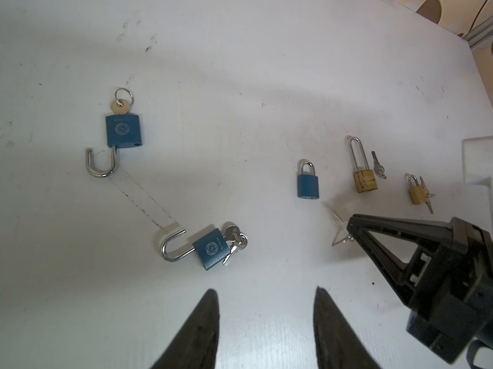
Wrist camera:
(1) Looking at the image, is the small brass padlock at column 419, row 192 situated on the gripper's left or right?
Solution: right
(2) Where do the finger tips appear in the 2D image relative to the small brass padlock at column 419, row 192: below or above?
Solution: below
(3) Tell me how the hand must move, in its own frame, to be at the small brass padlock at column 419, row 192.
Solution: right: 23.1 cm / down: 7.2 cm / forward: 21.5 cm
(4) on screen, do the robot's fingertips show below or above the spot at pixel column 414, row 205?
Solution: below
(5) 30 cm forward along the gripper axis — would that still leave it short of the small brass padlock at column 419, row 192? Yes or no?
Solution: no
